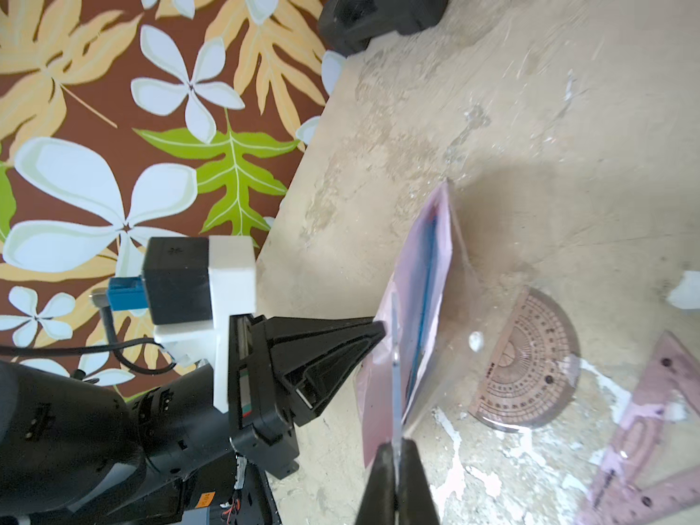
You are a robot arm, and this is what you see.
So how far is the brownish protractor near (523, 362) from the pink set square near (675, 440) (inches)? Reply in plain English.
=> From the brownish protractor near (523, 362) to the pink set square near (675, 440) it is 3.3 inches.
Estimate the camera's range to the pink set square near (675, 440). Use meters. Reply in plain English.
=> Seen from the camera, the pink set square near (675, 440) lies at a depth of 0.162 meters.
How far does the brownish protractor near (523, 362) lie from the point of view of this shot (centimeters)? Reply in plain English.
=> From where the picture was taken, the brownish protractor near (523, 362) is about 22.2 centimeters away.
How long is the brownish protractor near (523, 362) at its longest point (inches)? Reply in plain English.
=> The overall length of the brownish protractor near (523, 362) works out to 3.4 inches.
